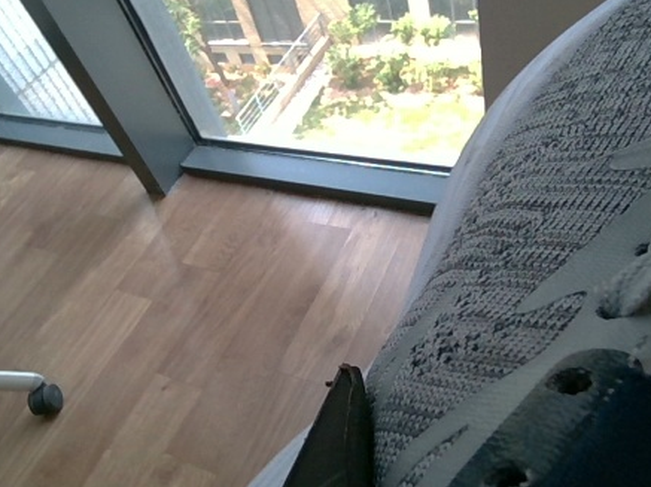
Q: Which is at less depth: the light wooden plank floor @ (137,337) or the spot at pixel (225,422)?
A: The spot at pixel (225,422).
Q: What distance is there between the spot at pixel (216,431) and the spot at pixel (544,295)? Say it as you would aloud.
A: Nine hundred twenty millimetres.
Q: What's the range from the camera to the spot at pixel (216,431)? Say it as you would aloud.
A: Nine hundred thirty-four millimetres.
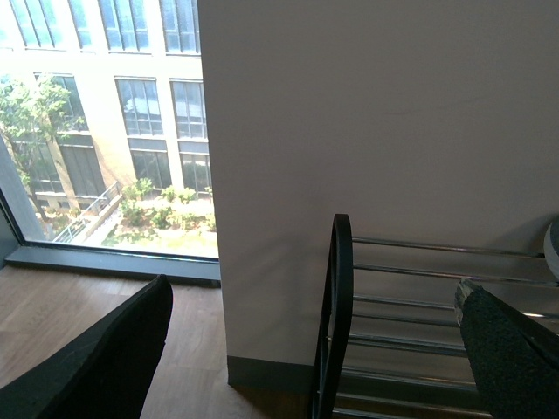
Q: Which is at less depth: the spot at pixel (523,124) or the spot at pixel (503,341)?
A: The spot at pixel (503,341).
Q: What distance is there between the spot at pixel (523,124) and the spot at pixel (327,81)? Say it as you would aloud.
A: Two hundred fifty-three millimetres.
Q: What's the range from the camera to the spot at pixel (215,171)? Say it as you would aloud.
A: Five hundred sixteen millimetres.
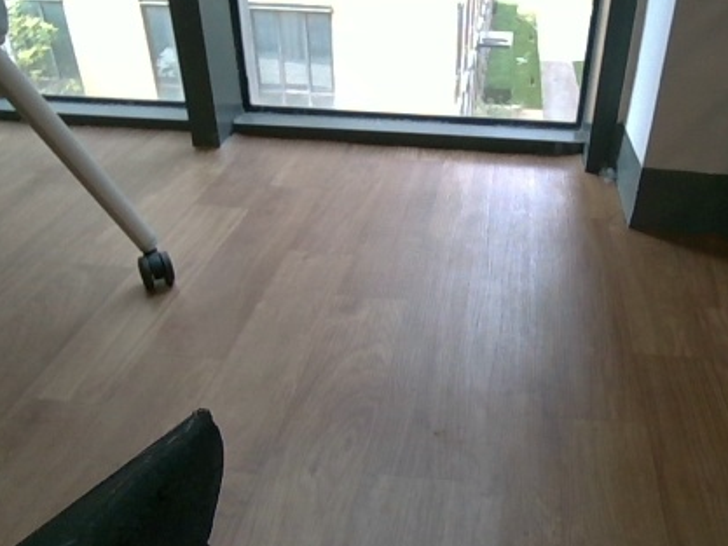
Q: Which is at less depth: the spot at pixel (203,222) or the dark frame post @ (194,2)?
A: The spot at pixel (203,222).
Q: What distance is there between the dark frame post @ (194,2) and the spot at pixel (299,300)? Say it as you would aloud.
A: Seven hundred seventy-two millimetres.
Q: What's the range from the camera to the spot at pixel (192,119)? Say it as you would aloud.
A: One thousand five hundred forty-eight millimetres.
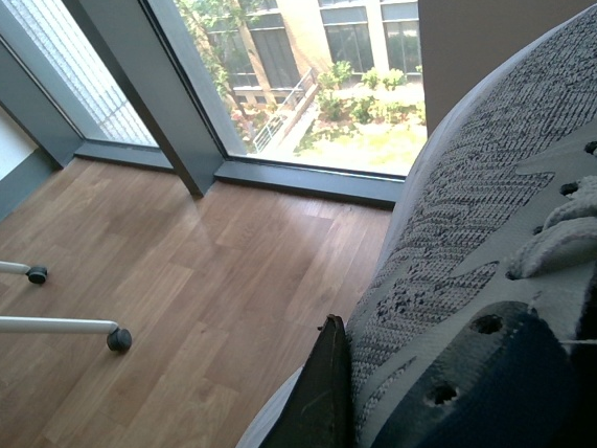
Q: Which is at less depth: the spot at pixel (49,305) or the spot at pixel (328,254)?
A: The spot at pixel (328,254).
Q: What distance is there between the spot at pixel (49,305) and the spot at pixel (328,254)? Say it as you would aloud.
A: Eight hundred sixty-seven millimetres.
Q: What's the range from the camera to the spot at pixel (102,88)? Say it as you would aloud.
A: One thousand six hundred forty-seven millimetres.
